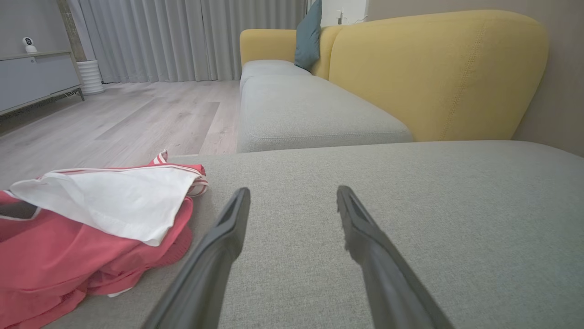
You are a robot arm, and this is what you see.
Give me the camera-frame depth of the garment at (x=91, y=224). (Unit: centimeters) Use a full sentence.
The z-distance from the camera to the garment at (x=91, y=224) is 17.9 cm.

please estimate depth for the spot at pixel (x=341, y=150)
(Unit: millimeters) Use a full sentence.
The spot at pixel (x=341, y=150) appears at a camera distance of 479 mm.

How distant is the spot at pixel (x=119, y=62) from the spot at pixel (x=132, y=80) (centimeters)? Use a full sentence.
The vector from the spot at pixel (x=132, y=80) to the spot at pixel (x=119, y=62) has a length of 28.2 cm.

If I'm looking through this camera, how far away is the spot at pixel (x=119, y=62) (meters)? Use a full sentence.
The z-distance from the camera to the spot at pixel (x=119, y=62) is 3.147 m.

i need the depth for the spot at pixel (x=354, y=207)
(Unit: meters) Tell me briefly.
The depth of the spot at pixel (x=354, y=207) is 0.089 m.

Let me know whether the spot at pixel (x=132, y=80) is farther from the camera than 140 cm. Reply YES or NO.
YES

